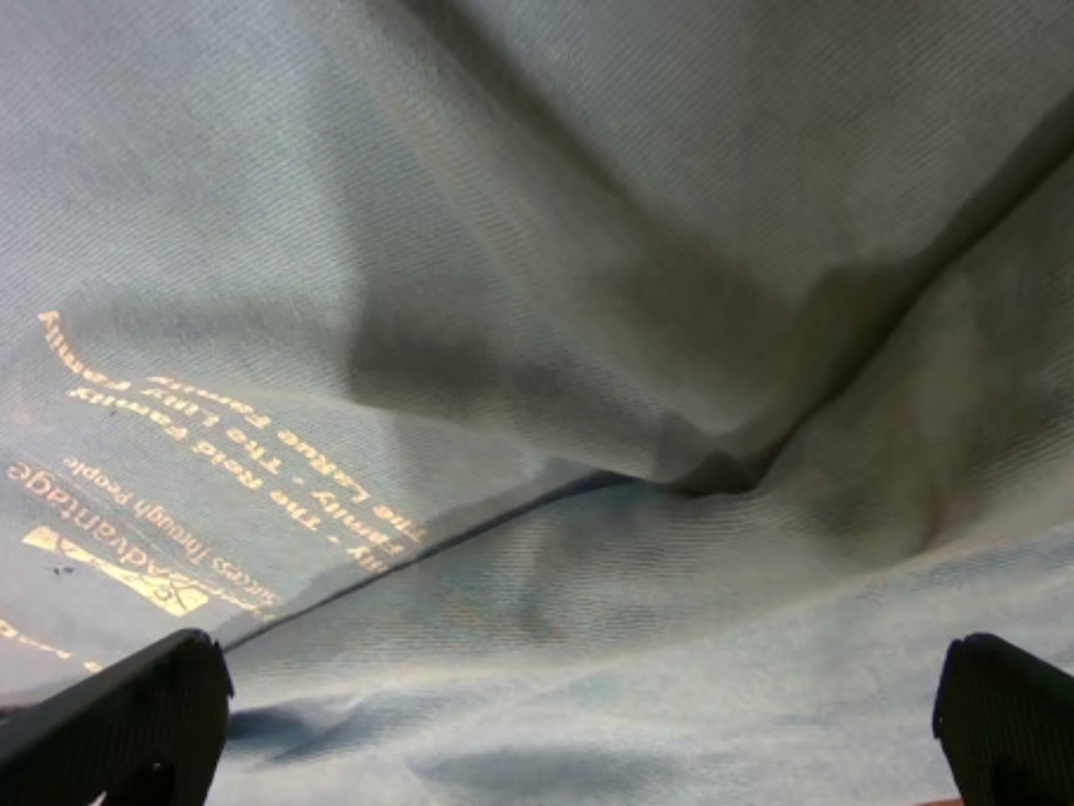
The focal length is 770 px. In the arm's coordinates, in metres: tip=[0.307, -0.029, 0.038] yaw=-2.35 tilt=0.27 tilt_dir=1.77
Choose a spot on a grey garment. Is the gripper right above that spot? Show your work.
Grey garment: at (773, 291)
Going straight down, the gripper lands at: (618, 462)
Offset right in the picture: about 0.021 m
Offset up in the picture: about 0.030 m
Picture right, in the arm's axes = (cos(yaw), sin(yaw)) = (cos(-2.35), sin(-2.35)) = (-0.703, -0.711)
Picture up, in the arm's axes = (-sin(yaw), cos(yaw)) = (0.711, -0.703)
Move = offset right * picture right + offset up * picture up = 0.021 * (-0.703, -0.711) + 0.030 * (0.711, -0.703) = (0.007, -0.036) m
Target = tip + move = (0.307, -0.029) + (0.007, -0.036) = (0.314, -0.065) m
Length of the move = sqrt(0.007^2 + (-0.036)^2) = 0.037 m
Lined up (within 0.02 m)? 0.037 >= 0.02, so no
